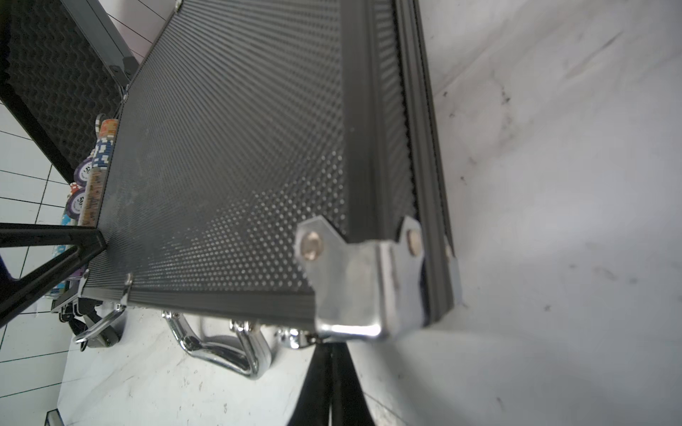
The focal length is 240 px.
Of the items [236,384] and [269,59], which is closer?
[269,59]

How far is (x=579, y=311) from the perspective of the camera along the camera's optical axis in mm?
68

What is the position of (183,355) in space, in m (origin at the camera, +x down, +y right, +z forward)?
(0.117, -0.131, 0.208)

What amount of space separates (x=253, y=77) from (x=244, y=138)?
23mm

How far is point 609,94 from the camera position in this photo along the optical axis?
2.86 inches

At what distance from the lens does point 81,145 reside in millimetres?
419

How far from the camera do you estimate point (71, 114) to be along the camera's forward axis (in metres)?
0.394

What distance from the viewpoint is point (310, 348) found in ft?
0.419

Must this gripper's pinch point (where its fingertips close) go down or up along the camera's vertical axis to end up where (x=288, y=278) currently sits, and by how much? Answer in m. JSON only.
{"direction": "up", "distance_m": 0.034}

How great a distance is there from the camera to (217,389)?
0.168 meters

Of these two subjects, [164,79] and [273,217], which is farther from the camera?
[164,79]

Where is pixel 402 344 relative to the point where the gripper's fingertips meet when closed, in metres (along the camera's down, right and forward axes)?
(0.000, 0.028, 0.003)

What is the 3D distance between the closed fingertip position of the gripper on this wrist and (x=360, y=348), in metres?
0.021

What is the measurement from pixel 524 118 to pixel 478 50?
0.118ft

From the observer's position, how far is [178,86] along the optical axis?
14.6cm

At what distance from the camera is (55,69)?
35.6cm

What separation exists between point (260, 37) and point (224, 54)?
0.031 m

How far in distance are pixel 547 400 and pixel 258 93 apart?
12.8 cm

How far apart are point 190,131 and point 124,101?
229 millimetres

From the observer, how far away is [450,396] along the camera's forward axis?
0.084 meters

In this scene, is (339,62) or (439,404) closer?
(339,62)

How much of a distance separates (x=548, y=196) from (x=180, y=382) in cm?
27.2

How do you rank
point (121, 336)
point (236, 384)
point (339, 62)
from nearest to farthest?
1. point (339, 62)
2. point (236, 384)
3. point (121, 336)

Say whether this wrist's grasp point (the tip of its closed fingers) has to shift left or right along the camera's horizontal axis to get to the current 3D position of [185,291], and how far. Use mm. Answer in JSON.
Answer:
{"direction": "left", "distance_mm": 59}

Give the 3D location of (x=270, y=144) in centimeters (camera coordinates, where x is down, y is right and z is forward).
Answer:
(-2.0, -2.0, 7.6)

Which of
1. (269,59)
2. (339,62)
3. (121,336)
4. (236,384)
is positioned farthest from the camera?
(121,336)

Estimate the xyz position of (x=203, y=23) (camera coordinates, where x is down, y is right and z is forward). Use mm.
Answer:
(-102, -74, 137)
